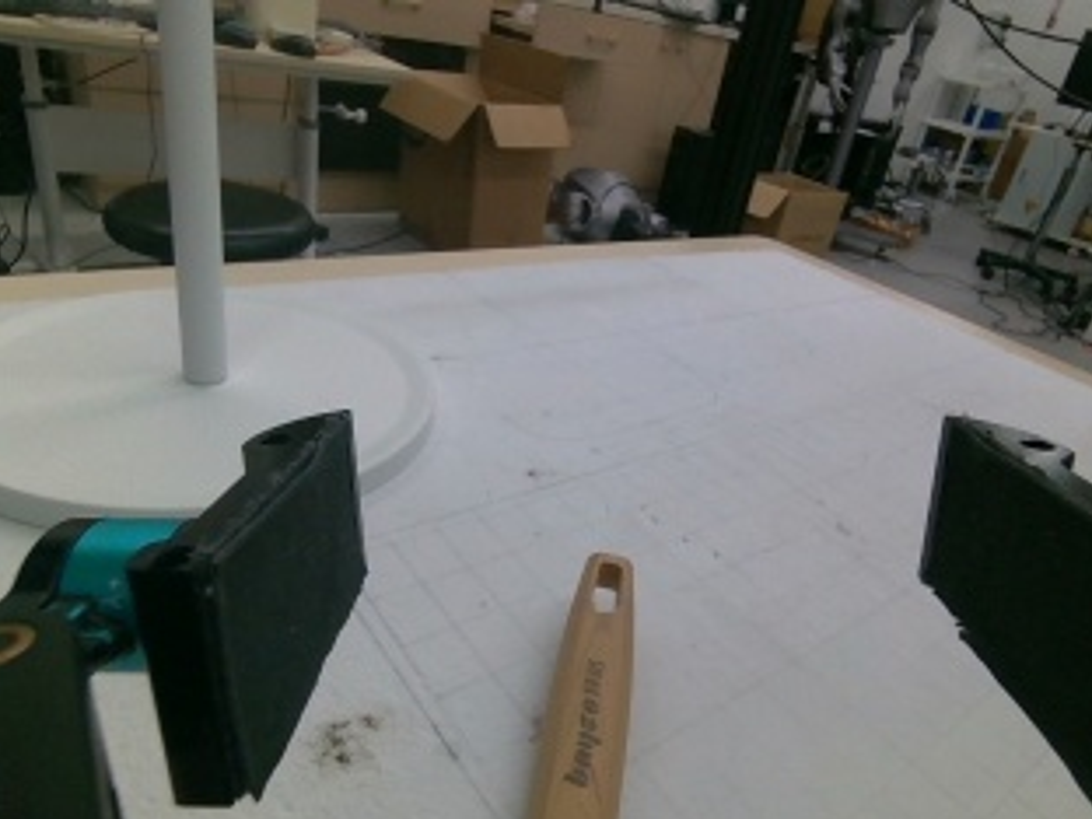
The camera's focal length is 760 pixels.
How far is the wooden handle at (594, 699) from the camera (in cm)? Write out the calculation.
Actual span ≈ 2.2 cm
Edges: (551, 693), (627, 705)
Span in pixels = √((627 − 551)² + (705 − 693)²) = 77 px
Distance from the camera = focal length × actual span / span in pixels = 760 × 2.2 / 77 = 21.7 cm
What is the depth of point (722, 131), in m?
1.531
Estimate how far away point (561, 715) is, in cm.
20.9
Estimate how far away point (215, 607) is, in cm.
6.5
